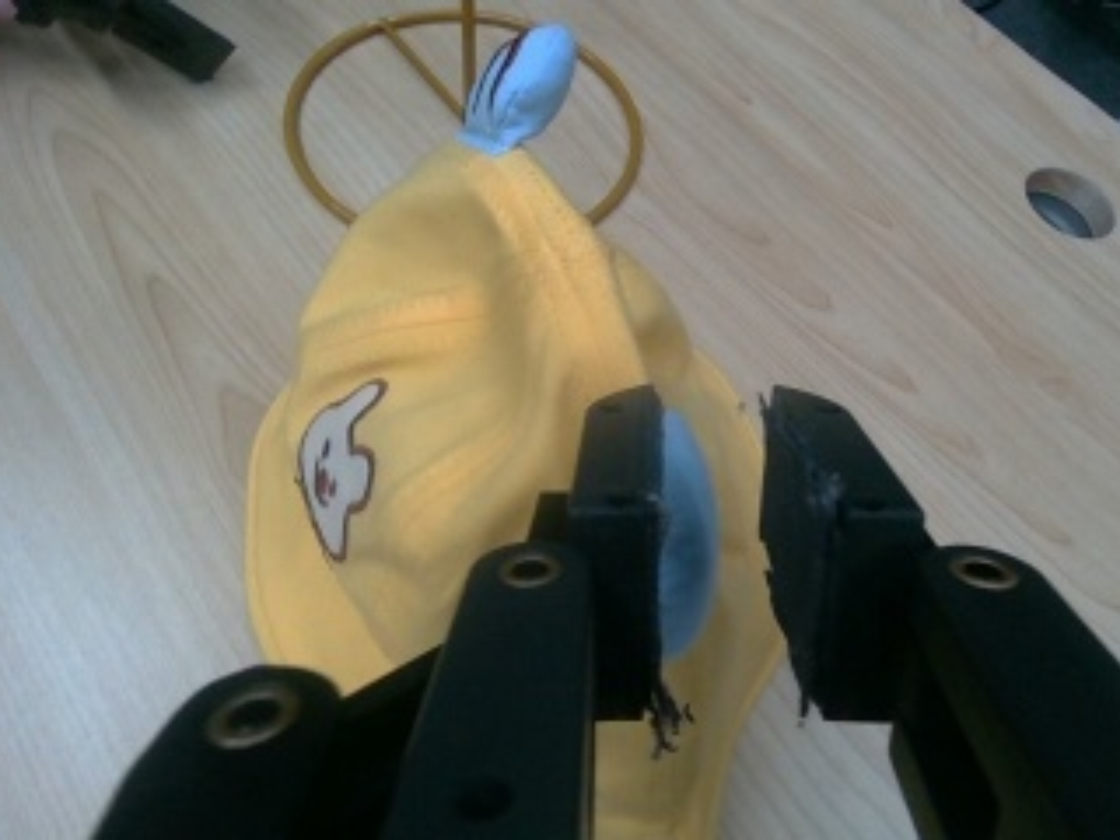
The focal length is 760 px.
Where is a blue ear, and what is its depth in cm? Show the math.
Position in the image: (519, 89)
Endpoints: (488, 69), (553, 110)
Size in the image = sqrt((553 - 488)**2 + (110 - 69)**2) = 77 px
Real size ~ 1.8 cm
Distance = focal length * real size / size in the image = 760 * 1.8 / 77 = 17.8 cm
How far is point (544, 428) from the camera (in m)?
0.14
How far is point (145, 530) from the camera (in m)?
0.24
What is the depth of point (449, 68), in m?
0.37
